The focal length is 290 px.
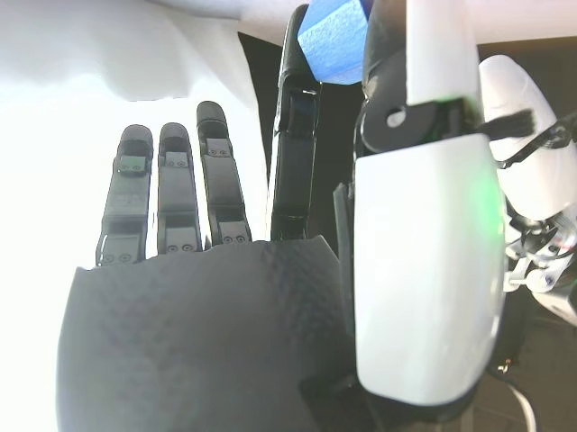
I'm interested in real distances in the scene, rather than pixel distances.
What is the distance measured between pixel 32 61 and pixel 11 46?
17 millimetres

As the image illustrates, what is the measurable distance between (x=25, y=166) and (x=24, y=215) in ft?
0.15

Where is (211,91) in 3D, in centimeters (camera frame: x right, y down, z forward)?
(-10.5, -18.9, 38.0)

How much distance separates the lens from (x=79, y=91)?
10.39 inches

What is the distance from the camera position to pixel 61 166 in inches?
10.41

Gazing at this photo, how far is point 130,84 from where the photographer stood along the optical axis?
30.1 centimetres

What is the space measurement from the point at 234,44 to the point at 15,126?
298mm

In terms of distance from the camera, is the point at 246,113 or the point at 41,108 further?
the point at 246,113

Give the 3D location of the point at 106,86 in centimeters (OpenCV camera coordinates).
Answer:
(-18.7, -14.8, 28.3)

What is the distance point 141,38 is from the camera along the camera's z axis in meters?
0.31

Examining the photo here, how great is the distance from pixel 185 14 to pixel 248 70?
0.11 meters

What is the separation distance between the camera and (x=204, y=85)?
1.225 ft

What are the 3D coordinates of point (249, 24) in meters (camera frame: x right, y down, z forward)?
(-0.061, -0.310, 0.418)

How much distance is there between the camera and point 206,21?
0.38 metres

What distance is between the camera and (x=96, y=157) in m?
0.28

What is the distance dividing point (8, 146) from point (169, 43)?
0.689 ft

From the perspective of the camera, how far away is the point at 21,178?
0.24 metres

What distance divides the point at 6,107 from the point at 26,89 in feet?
0.07

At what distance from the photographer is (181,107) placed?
0.35 metres
